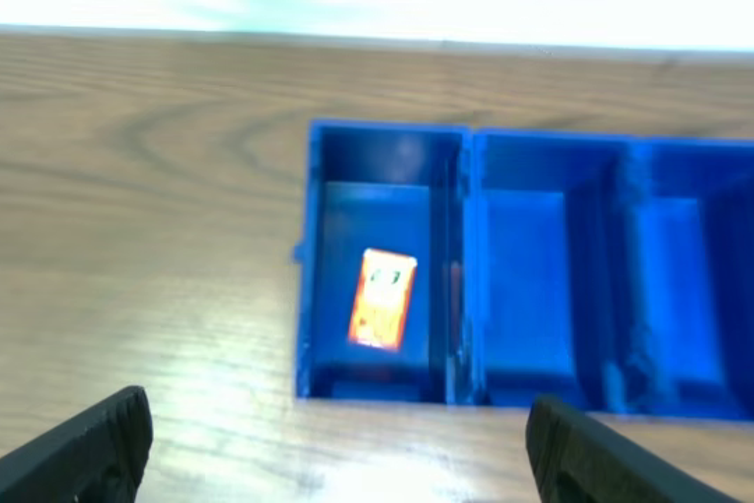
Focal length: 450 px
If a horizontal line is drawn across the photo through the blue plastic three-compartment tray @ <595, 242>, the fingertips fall below it.
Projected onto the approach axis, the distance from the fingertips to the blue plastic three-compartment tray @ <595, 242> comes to 211 millimetres.
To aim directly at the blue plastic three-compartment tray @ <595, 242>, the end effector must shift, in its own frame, down.
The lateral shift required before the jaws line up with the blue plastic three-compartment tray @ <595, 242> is 163 millimetres to the right.
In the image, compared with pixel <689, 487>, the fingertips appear higher.
